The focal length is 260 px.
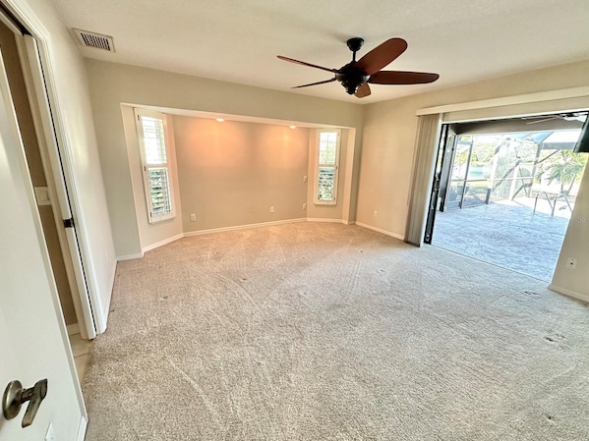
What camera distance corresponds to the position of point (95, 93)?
9.96 ft

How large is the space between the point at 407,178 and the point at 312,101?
6.94 feet

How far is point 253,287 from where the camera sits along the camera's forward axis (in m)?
2.95

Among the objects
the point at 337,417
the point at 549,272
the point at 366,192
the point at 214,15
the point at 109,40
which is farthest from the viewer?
the point at 366,192

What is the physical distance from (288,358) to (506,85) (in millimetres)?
3925

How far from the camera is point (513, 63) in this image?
8.86 feet

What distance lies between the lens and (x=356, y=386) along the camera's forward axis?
5.60 ft

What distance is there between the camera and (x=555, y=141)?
6.85m

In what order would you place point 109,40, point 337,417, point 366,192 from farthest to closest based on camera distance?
1. point 366,192
2. point 109,40
3. point 337,417

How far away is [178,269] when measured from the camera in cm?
335

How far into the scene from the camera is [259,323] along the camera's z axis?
91.4 inches

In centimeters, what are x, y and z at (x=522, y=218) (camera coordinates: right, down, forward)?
(559, -5, 617)

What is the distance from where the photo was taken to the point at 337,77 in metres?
2.29

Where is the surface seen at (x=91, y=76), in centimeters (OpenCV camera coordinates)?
(-231, -165, 298)

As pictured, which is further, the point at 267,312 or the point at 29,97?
the point at 267,312

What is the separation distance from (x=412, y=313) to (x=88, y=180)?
334cm

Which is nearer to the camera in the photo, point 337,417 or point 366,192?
point 337,417

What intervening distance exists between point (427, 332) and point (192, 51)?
3534mm

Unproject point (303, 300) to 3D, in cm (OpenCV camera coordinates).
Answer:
(10, 84, 271)

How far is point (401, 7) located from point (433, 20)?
34 cm

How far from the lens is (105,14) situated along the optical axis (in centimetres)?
204

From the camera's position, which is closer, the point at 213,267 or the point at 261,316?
the point at 261,316

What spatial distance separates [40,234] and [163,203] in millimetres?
3186
